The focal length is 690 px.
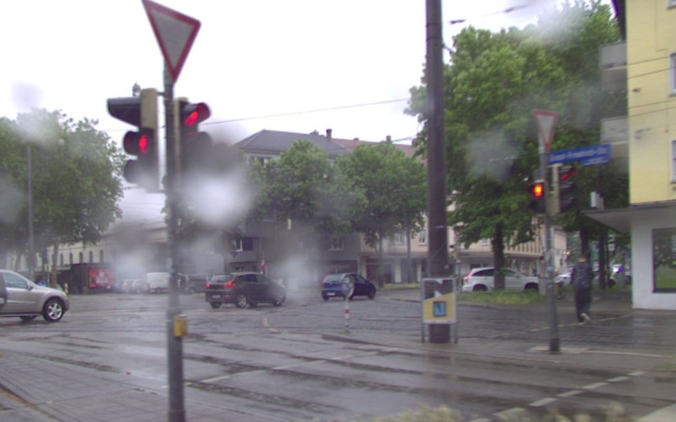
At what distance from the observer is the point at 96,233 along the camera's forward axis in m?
75.3

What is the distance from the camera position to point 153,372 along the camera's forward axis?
33.6ft

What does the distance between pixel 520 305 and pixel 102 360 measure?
21.9m

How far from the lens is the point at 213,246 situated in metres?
64.0

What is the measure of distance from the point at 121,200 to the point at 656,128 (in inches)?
2290

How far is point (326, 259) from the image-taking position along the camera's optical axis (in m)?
77.3

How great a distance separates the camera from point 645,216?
24635 millimetres

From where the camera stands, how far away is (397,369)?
10.2m

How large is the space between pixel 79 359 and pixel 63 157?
57500mm

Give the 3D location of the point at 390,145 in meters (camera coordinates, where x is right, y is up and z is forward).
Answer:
(5.40, 6.72, 76.55)

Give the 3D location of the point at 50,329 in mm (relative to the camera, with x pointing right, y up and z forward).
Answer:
(-8476, -3379, 19294)

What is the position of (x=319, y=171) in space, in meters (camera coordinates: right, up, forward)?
(-1.89, 3.66, 66.94)

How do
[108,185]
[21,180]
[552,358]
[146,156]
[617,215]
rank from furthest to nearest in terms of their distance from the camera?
[108,185], [21,180], [617,215], [552,358], [146,156]

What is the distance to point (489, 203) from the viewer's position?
34398 millimetres

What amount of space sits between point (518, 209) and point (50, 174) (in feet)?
159

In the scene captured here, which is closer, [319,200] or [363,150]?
[319,200]

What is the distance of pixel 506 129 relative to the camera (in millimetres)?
31967

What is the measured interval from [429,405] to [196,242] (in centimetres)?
5214

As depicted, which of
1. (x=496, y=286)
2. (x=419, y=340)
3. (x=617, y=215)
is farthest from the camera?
(x=496, y=286)

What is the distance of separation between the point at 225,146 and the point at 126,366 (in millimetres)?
53246

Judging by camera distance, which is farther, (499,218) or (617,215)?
(499,218)

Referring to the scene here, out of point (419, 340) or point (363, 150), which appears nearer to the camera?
point (419, 340)

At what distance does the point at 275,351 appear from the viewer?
1284cm
